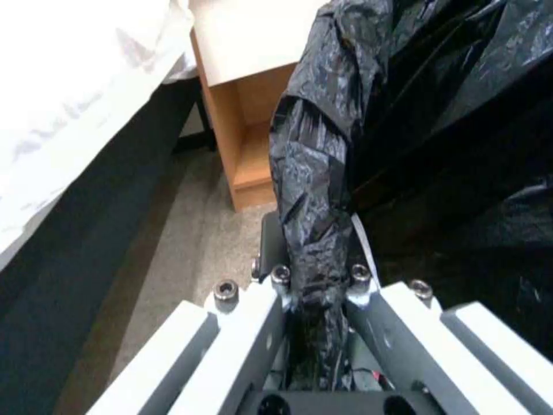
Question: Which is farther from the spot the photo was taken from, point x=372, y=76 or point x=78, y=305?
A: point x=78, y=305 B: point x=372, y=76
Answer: A

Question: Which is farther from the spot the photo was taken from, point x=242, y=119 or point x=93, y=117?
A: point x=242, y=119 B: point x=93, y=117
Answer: A

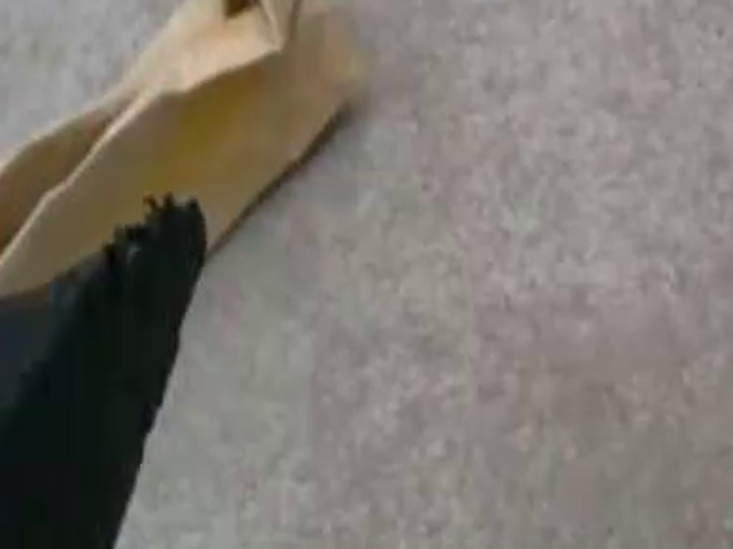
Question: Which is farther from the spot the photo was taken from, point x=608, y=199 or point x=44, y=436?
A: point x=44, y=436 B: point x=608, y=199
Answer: B

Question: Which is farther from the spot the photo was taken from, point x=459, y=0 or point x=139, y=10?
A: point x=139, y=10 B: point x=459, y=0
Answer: A

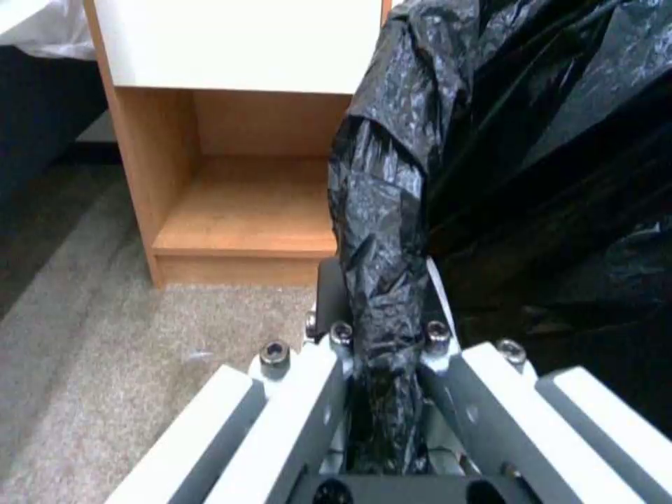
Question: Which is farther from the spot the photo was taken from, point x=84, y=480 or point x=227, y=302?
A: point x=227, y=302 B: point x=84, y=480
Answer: A

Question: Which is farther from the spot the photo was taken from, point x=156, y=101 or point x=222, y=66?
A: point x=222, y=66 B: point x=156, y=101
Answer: B

